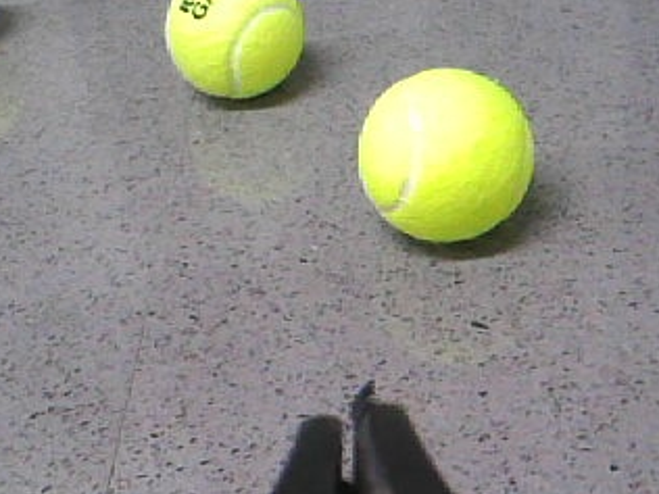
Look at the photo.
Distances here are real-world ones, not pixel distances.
How far off is the spot at pixel 491,484 from the spot at pixel 192,438? Round it.
10cm.
Range to the spot at pixel 491,484? Round it.
31cm.
Find the distance between the spot at pixel 55,63 and the camera. Round it.
57cm.
